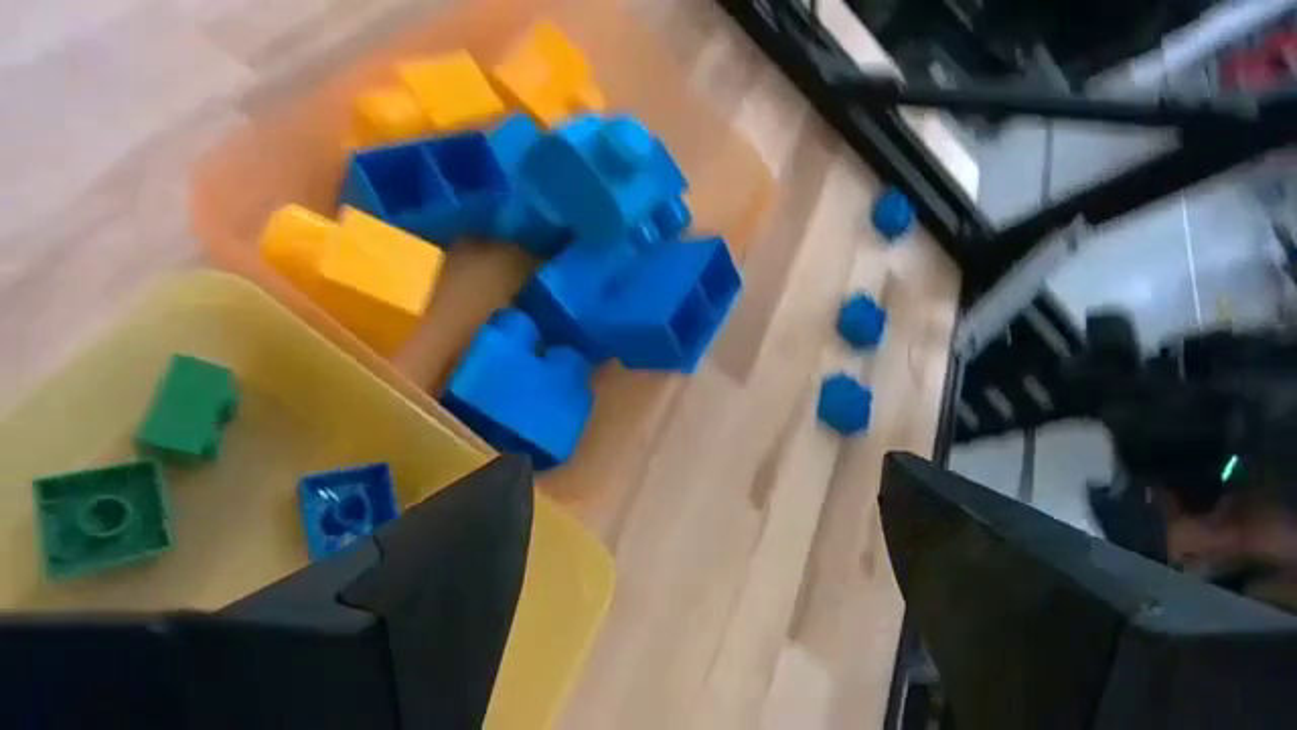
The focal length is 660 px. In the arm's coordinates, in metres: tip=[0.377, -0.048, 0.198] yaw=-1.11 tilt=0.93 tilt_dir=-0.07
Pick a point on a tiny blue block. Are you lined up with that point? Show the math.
Tiny blue block: pixel (345, 495)
Going straight down, the gripper lands at: (391, 589)
Error right in the image ≈ -0.027 m
Error up in the image ≈ 0.031 m
Image right, in the arm's axes = (cos(yaw), sin(yaw)) = (cos(-1.11), sin(-1.11)) = (0.445, -0.896)
Image up, in the arm's axes = (-sin(yaw), cos(yaw)) = (0.896, 0.445)
Move = error right × image right + error up × image up = -0.027 × (0.445, -0.896) + 0.031 × (0.896, 0.445) = (0.016, 0.038) m
Goal = tip + move = (0.377, -0.048) + (0.016, 0.038) = (0.393, -0.010) m
Distance to move = √(0.016² + 0.038²) = 0.041 m
Lined up (within 0.02 m)? 0.041 ≥ 0.02, so no
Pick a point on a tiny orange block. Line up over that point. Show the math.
Tiny orange block: pixel (542, 78)
Going straight down, the gripper lands at: (391, 589)
Error right in the image ≈ 0.028 m
Error up in the image ≈ 0.266 m
Image right, in the arm's axes = (cos(yaw), sin(yaw)) = (cos(-1.11), sin(-1.11)) = (0.445, -0.896)
Image up, in the arm's axes = (-sin(yaw), cos(yaw)) = (0.896, 0.445)
Move = error right × image right + error up × image up = 0.028 × (0.445, -0.896) + 0.266 × (0.896, 0.445) = (0.251, 0.093) m
Goal = tip + move = (0.377, -0.048) + (0.251, 0.093) = (0.628, 0.045) m
Distance to move = √(0.251² + 0.093²) = 0.268 m
Lined up before the move (within 0.02 m)? 0.268 ≥ 0.02, so no
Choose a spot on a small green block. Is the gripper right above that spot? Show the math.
Small green block: pixel (195, 396)
Going straight down, the gripper lands at: (391, 589)
Error right in the image ≈ -0.083 m
Error up in the image ≈ 0.055 m
Image right, in the arm's axes = (cos(yaw), sin(yaw)) = (cos(-1.11), sin(-1.11)) = (0.445, -0.896)
Image up, in the arm's axes = (-sin(yaw), cos(yaw)) = (0.896, 0.445)
Move = error right × image right + error up × image up = -0.083 × (0.445, -0.896) + 0.055 × (0.896, 0.445) = (0.012, 0.099) m
Goal = tip + move = (0.377, -0.048) + (0.012, 0.099) = (0.389, 0.051) m
Distance to move = √(0.012² + 0.099²) = 0.100 m
Lined up (within 0.02 m)? 0.100 ≥ 0.02, so no
